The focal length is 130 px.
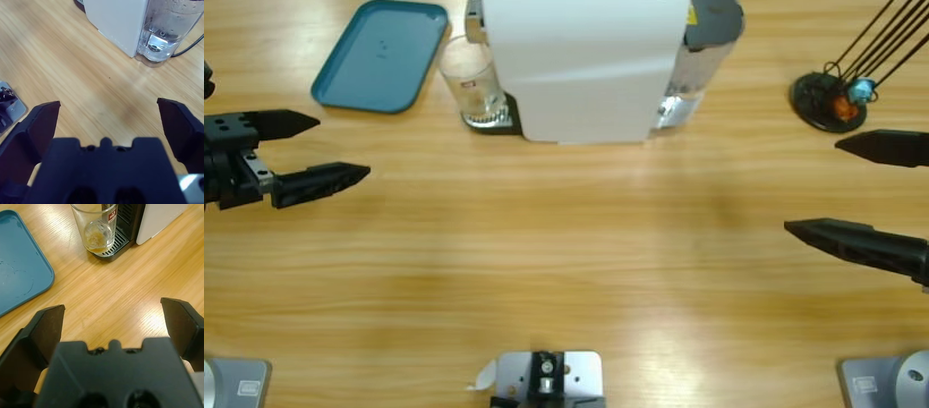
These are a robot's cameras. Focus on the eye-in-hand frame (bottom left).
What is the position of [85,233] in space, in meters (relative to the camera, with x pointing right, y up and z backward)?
(-0.026, 0.118, -0.218)

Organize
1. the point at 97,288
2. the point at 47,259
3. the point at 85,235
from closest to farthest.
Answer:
the point at 85,235, the point at 97,288, the point at 47,259

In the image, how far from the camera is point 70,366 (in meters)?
0.05

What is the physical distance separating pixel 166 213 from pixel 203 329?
0.931 feet

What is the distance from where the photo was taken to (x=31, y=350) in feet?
0.26

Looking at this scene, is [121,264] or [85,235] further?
[121,264]

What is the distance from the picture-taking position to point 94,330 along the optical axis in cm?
24.2

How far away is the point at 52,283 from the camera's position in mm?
265

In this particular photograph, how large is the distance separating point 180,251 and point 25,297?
0.35 metres

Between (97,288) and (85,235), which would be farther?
(97,288)

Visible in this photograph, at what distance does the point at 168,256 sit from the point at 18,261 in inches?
12.91

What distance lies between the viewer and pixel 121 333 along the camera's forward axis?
238 mm

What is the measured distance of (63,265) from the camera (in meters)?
0.28

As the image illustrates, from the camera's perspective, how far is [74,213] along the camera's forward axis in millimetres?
192

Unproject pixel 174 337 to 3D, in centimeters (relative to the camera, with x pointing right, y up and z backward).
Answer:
(5.6, -2.4, -9.2)

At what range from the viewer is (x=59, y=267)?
0.28 meters

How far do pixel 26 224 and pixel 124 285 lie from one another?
0.27 metres

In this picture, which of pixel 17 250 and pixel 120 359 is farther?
pixel 17 250

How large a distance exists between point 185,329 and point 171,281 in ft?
0.72

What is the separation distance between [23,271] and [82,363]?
29.5cm

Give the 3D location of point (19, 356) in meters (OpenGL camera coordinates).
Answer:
(-0.046, -0.028, -0.072)

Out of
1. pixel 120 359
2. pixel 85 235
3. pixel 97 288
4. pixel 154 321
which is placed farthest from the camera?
pixel 97 288

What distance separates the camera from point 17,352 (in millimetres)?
71
